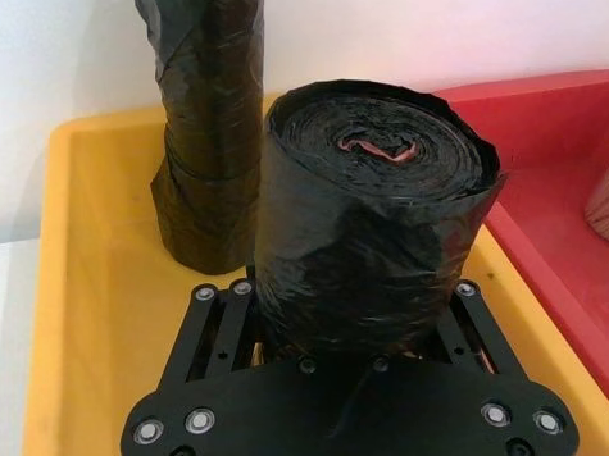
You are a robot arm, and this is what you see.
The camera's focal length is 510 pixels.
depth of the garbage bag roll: 9 cm.
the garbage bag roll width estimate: 5 cm.
